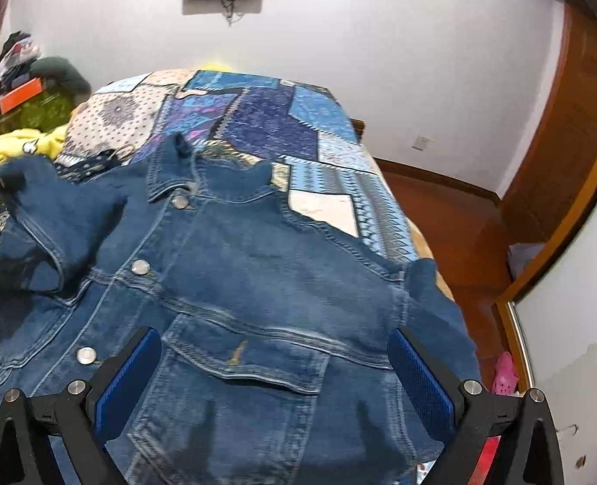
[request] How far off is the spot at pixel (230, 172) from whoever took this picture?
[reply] It's roughly 34.9 centimetres from the lens.
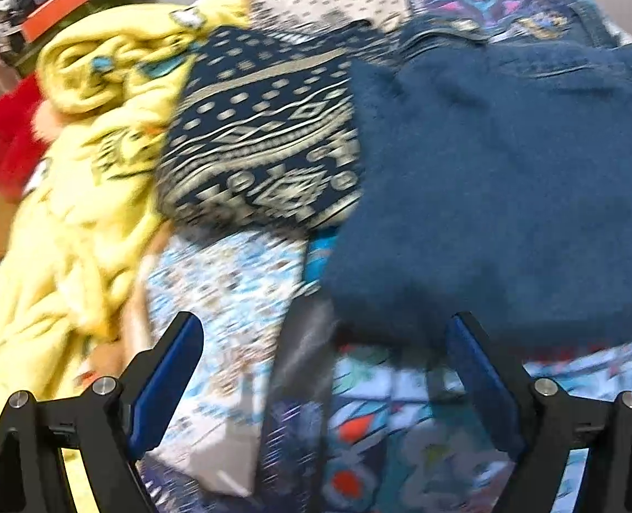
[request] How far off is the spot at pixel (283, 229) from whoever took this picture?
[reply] It's roughly 22.3 centimetres from the lens.
